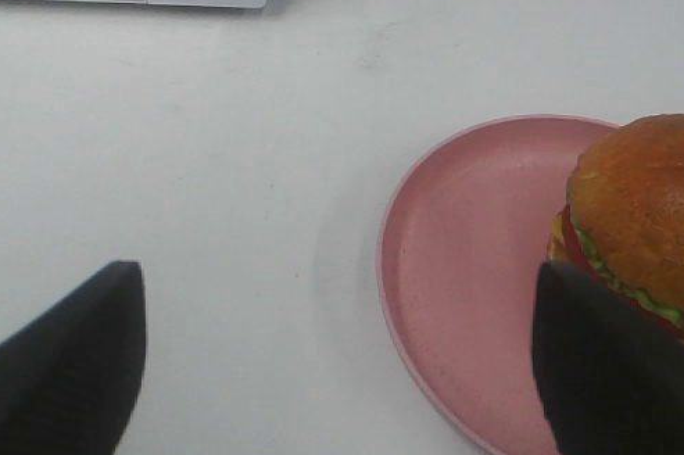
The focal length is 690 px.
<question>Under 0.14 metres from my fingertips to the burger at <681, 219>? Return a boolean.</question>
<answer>False</answer>
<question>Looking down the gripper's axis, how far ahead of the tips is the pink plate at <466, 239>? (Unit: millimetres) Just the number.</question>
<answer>249</answer>
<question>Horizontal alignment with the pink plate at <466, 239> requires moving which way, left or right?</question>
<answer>right</answer>
